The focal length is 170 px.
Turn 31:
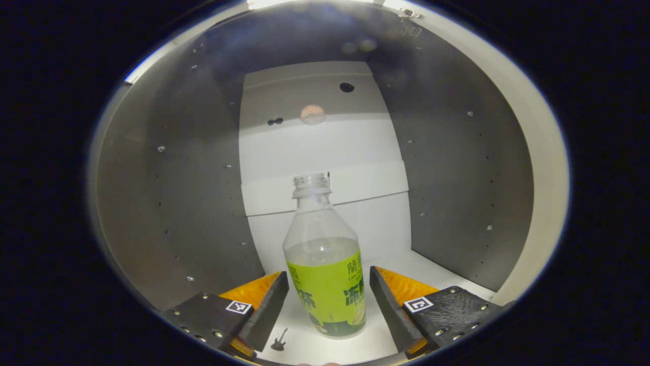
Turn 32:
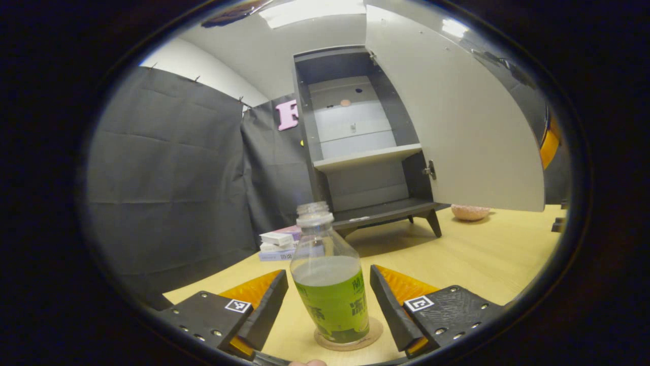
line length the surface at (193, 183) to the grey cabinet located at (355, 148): 96.6 centimetres
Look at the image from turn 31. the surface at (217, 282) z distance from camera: 15.6 centimetres
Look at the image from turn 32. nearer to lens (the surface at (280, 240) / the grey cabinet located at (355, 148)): The surface at (280, 240)
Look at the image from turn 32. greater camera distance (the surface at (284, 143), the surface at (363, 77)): The surface at (284, 143)
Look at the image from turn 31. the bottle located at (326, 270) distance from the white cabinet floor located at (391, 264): 28.5 centimetres
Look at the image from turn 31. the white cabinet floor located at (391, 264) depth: 30.2 centimetres
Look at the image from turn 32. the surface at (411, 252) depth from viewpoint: 39.2 centimetres
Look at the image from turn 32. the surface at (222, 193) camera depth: 96.4 centimetres
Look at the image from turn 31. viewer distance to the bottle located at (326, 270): 10.0 centimetres
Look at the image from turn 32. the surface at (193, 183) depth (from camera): 75.2 centimetres
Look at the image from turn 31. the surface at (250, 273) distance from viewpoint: 26.9 centimetres
